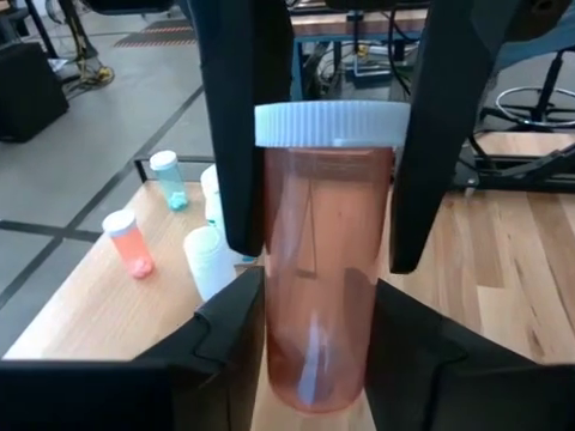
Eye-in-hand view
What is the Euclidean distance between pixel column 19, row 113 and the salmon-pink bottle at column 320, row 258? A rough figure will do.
3.5 metres
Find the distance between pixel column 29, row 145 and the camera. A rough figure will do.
2.9 metres
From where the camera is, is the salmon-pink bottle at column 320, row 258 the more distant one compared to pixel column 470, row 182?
No
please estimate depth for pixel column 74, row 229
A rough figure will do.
2.0 metres
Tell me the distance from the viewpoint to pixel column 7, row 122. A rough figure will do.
2.8 metres
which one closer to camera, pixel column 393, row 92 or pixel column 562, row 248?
Pixel column 562, row 248
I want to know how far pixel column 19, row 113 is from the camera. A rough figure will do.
2.9 metres
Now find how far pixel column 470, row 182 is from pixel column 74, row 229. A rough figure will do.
2.0 metres
